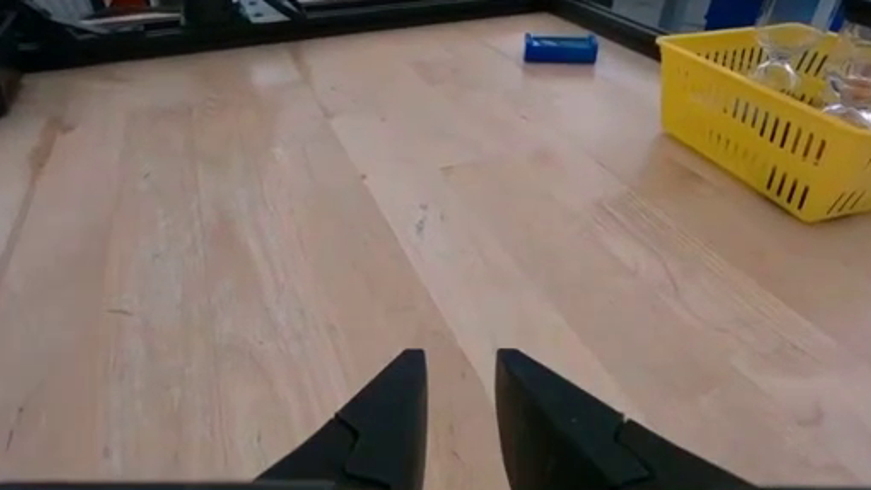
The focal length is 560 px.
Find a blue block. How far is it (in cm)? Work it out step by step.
Location: (567, 50)
Edge pixels: (525, 48), (596, 48)
Size in the image = 596 - 525 = 71 px
Real size ≈ 6.0 cm
Distance = focal length * real size / size in the image = 560 * 6.0 / 71 = 47.3 cm
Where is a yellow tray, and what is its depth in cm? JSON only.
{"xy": [834, 169], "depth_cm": 25.8}
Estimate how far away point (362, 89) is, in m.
0.446
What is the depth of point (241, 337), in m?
0.230
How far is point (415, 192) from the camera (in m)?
0.318
